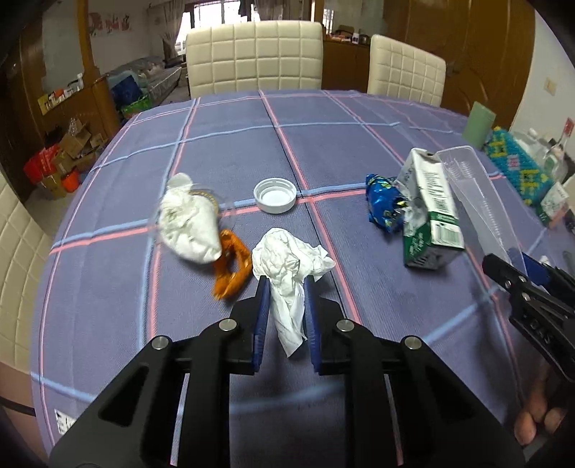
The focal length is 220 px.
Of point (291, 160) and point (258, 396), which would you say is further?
point (291, 160)

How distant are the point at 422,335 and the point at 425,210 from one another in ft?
0.324

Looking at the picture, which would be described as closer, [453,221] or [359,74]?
[453,221]

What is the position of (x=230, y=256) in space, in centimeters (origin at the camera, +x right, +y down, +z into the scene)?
(-4.4, 1.9, 16.9)

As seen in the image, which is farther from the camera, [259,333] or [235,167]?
[235,167]

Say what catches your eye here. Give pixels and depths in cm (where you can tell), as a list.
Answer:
- purple plaid cloth (223, 144): 27.9 cm
- orange wrapper (233, 268): 16.4 cm
- tissue-stuffed clear cup (189, 220)
- white screw cap (276, 195): 20.6 cm

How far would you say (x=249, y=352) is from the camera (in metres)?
0.067

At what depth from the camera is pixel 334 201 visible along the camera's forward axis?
0.214m

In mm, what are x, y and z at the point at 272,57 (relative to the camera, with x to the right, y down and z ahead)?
(-40, -488, 482)

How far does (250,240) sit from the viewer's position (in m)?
0.182

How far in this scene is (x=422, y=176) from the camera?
0.162m

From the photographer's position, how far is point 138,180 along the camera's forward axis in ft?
0.760

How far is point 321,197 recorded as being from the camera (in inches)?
8.54

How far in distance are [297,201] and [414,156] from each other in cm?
12.2

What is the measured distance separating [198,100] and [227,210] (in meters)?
0.376

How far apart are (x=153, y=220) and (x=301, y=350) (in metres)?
0.178

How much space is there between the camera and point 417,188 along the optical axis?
0.562 ft

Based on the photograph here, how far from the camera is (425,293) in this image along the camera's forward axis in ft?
0.502
